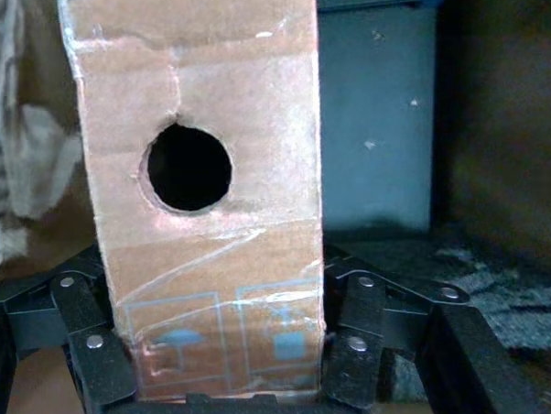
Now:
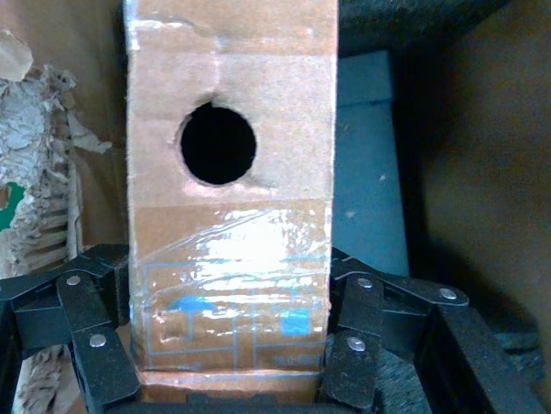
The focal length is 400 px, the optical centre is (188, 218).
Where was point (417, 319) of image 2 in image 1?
on the gripper
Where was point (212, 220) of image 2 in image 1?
moved
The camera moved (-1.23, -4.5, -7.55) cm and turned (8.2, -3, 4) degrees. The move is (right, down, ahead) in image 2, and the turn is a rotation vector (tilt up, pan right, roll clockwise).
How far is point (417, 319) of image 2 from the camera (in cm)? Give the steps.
Match in image 1: it moves with the camera, so can't triangulate
Depth ≈ 11.1 cm
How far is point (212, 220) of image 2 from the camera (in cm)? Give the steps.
Match in image 1: it moved, so can't triangulate
Depth ≈ 10.0 cm
